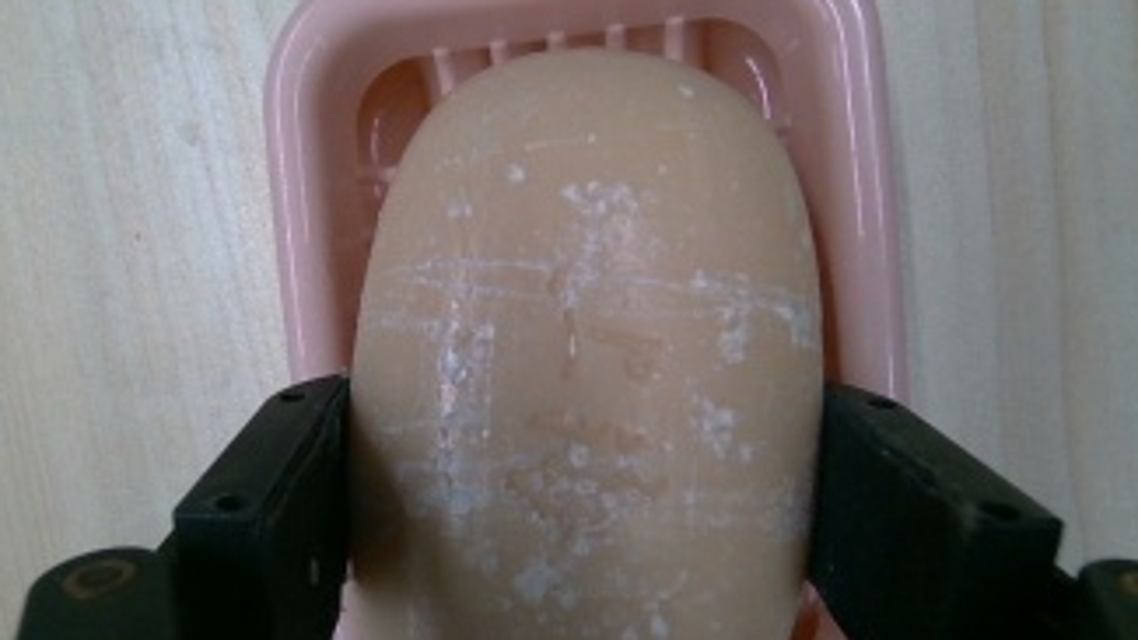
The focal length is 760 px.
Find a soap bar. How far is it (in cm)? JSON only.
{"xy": [586, 365], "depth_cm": 7.3}
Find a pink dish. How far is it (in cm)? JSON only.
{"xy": [761, 15], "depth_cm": 10.3}
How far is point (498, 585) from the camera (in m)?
0.076
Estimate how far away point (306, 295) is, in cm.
10.8
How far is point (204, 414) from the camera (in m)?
0.146
